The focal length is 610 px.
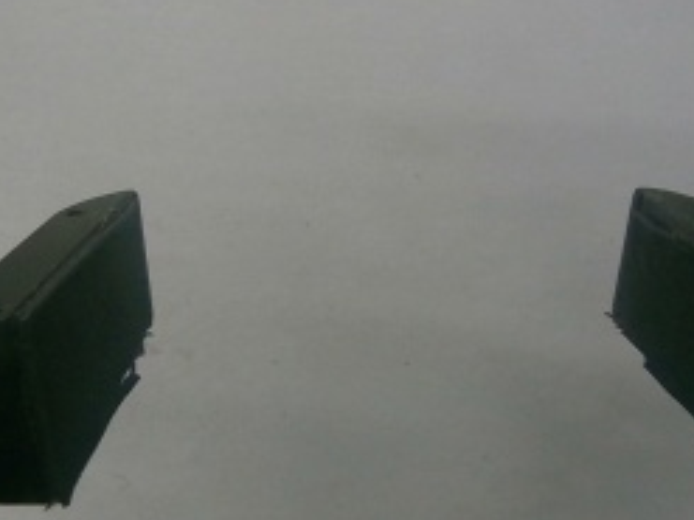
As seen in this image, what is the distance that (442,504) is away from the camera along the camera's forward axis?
140 millimetres

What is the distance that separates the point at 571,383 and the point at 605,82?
0.09m

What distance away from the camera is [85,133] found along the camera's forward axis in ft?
0.62

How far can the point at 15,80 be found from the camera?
0.20 meters

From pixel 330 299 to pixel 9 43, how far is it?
5.94 inches

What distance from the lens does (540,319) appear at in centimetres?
15.7

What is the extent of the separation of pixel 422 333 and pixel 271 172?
0.212 feet

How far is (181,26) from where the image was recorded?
0.679 ft

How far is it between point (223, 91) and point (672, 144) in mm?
136

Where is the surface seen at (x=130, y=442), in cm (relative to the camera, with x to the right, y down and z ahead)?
(-5.3, 4.4, 15.0)

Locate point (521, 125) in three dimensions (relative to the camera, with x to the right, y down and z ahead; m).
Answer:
(0.052, -0.040, 0.181)

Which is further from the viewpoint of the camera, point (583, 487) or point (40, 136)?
point (40, 136)

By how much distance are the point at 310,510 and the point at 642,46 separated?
0.17m

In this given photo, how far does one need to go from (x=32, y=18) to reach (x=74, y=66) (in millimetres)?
33

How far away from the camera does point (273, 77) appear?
0.637ft

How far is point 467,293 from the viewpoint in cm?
16.0

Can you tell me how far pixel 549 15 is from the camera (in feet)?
0.65

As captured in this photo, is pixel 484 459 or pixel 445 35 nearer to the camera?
pixel 484 459

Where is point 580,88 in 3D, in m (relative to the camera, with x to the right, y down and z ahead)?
(0.071, -0.052, 0.185)

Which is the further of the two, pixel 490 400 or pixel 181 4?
pixel 181 4

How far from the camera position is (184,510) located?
143 millimetres
